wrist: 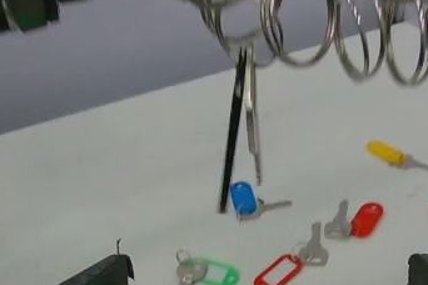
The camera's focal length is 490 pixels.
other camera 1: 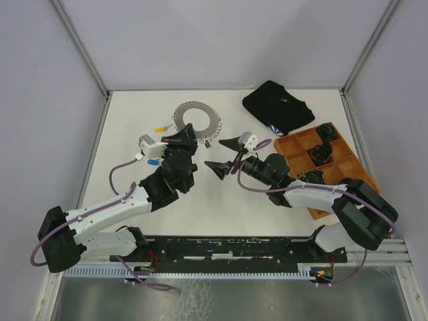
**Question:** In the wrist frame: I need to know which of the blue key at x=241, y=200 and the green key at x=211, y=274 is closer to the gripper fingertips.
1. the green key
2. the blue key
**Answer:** 1. the green key

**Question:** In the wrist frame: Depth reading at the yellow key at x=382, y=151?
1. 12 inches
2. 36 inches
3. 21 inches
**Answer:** 3. 21 inches

